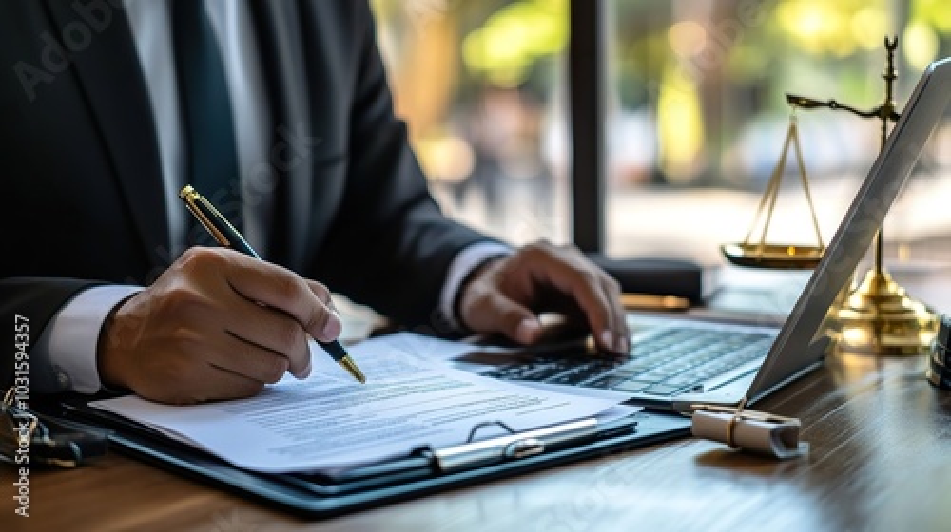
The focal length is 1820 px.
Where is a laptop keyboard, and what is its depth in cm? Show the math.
Pixel: (651, 361)
Edges: (484, 373), (769, 346)
Apparent size = sqrt((769 - 484)^2 + (373 - 346)^2) = 286 px
True size: about 16.3 cm
Distance from the camera = focal length * true size / apparent size = 1820 * 16.3 / 286 = 103.7 cm
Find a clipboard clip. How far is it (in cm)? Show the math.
Pixel: (518, 443)
Edges: (426, 455), (636, 422)
Apparent size = sqrt((636 - 426)^2 + (455 - 422)^2) = 213 px
True size: about 9.7 cm
Distance from the camera = focal length * true size / apparent size = 1820 * 9.7 / 213 = 82.9 cm
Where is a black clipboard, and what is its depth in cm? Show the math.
Pixel: (366, 475)
Edges: (58, 413), (685, 430)
Apparent size = sqrt((685 - 58)^2 + (430 - 413)^2) = 627 px
True size: about 28.1 cm
Distance from the camera = focal length * true size / apparent size = 1820 * 28.1 / 627 = 81.6 cm
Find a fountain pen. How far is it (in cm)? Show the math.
Pixel: (244, 247)
Edges: (183, 189), (366, 380)
Apparent size = sqrt((366 - 183)^2 + (380 - 189)^2) = 265 px
True size: about 14.0 cm
Distance from the camera = focal length * true size / apparent size = 1820 * 14.0 / 265 = 96.2 cm
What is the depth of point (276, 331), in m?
0.919
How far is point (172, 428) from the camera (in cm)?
86.7
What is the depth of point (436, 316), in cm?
124.1
